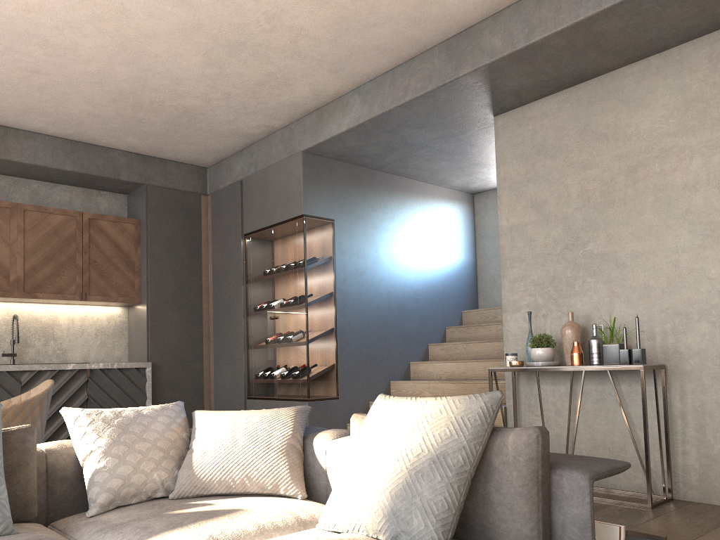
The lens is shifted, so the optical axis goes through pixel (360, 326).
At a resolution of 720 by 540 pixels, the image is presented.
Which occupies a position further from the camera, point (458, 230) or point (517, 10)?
point (458, 230)

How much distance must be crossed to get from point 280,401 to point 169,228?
2233mm

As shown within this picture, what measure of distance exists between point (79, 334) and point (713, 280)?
18.2 feet

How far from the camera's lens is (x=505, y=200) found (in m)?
4.72

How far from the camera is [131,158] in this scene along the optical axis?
20.3ft

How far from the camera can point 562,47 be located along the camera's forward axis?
3769 millimetres

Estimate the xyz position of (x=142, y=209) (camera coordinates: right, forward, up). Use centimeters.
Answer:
(-222, 632, 119)

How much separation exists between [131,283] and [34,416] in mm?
2996

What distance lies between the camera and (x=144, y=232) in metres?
6.27

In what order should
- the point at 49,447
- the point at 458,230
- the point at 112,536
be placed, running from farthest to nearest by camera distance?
the point at 458,230
the point at 49,447
the point at 112,536

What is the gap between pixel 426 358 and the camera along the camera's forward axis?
250 inches

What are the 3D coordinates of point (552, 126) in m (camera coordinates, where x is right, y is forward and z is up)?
(1.37, 4.43, 1.43)

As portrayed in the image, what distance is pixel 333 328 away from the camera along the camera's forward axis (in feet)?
18.2

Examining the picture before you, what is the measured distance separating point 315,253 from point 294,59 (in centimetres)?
164

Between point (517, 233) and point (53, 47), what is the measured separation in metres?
3.47

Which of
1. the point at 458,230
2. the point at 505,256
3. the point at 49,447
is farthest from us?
the point at 458,230

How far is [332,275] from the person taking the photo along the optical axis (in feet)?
18.3

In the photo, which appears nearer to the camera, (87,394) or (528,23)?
(528,23)

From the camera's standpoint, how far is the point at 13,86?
472 centimetres

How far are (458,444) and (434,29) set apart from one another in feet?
10.9

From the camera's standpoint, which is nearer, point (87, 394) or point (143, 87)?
point (143, 87)

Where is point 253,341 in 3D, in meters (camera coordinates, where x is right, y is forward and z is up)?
(-1.03, 6.02, -0.14)

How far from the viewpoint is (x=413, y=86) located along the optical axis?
4.44m
